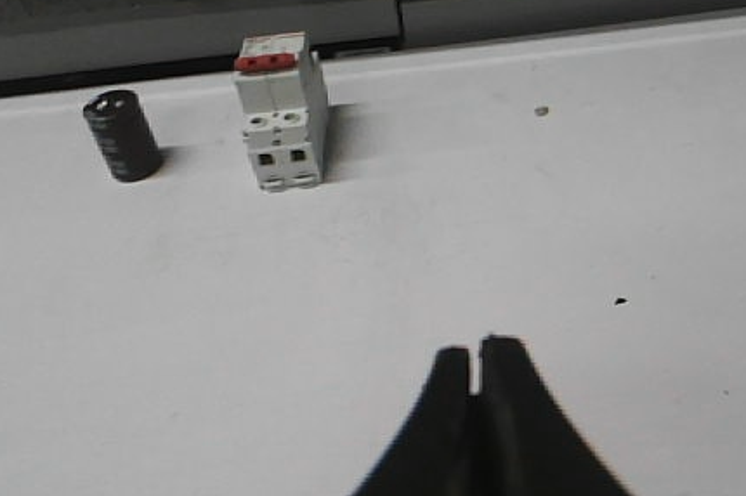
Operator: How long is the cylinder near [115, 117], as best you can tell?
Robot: ~5.3 centimeters
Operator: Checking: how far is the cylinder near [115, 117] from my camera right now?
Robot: ~47.7 centimeters
